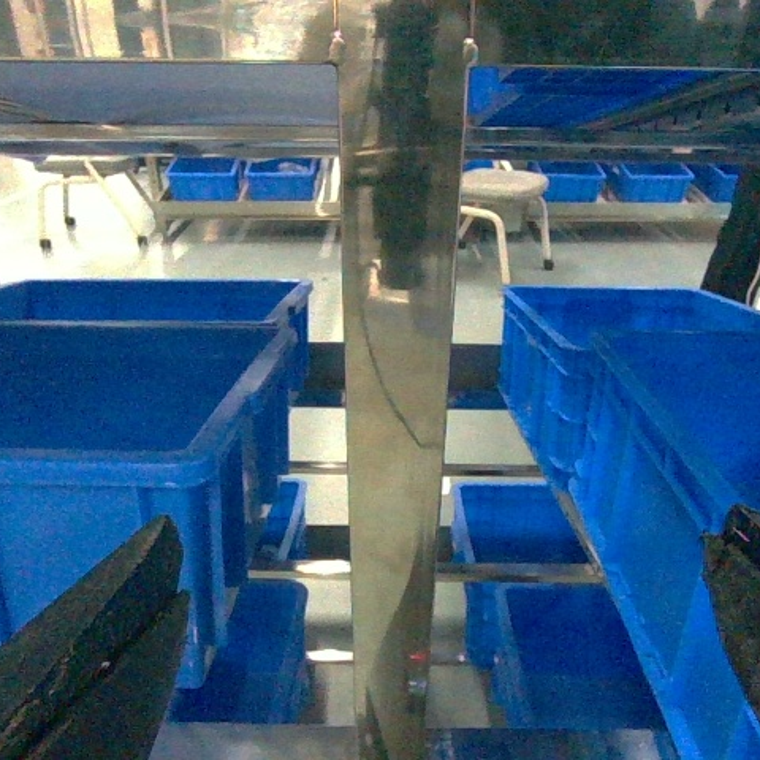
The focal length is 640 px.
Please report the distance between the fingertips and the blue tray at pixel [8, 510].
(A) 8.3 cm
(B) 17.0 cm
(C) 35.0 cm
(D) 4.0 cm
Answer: C
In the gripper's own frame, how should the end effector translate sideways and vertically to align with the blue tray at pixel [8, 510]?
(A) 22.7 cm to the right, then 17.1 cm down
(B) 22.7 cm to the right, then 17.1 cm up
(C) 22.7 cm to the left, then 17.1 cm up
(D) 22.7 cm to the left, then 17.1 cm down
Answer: D
